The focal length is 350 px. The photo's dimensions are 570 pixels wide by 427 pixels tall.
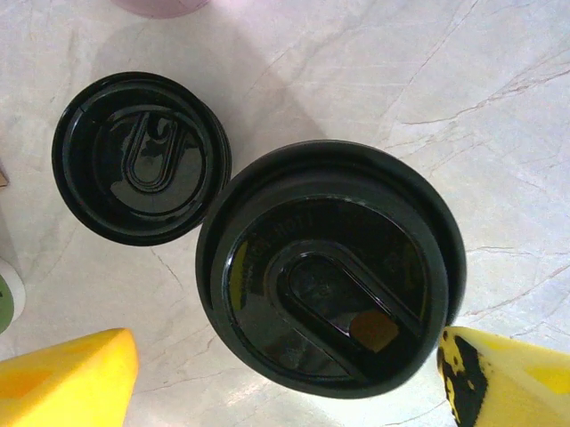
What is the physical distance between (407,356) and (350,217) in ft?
0.151

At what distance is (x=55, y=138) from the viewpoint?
17.9 cm

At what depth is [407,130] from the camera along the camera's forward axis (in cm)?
20.5

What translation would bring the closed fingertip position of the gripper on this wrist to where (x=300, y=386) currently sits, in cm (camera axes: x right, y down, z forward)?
(0.6, 2.7, 3.3)

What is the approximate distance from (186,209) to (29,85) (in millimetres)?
138

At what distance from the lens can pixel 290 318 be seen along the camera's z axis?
108mm

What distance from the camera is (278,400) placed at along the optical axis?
261 millimetres

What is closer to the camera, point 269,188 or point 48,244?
point 269,188

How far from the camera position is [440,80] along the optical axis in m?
0.197

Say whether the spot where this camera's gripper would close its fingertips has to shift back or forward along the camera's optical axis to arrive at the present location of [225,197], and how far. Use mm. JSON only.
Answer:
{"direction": "forward", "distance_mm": 22}

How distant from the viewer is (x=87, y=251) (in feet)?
0.820

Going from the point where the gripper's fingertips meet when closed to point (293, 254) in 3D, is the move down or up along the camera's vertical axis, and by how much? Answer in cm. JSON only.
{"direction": "up", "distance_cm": 2.3}

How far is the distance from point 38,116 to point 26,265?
0.364 feet

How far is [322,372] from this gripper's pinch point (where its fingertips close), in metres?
0.033

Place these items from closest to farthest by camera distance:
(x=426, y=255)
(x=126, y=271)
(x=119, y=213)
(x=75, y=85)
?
(x=426, y=255)
(x=119, y=213)
(x=75, y=85)
(x=126, y=271)

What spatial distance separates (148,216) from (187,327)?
97 mm

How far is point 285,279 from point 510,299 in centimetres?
18.8

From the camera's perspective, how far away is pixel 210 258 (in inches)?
4.68

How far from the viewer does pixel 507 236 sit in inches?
8.38

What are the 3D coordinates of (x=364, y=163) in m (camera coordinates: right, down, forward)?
(0.025, -0.015, 0.105)

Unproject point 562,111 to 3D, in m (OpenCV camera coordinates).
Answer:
(0.157, -0.058, 0.193)

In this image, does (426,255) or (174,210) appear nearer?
(426,255)

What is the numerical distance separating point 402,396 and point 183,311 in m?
0.168

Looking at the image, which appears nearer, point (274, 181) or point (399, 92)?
point (274, 181)

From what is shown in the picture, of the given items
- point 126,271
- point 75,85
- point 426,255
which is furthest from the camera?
point 126,271

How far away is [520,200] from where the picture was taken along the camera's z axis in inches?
8.16

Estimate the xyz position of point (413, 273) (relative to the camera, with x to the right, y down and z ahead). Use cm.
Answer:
(3.9, 1.7, 10.1)
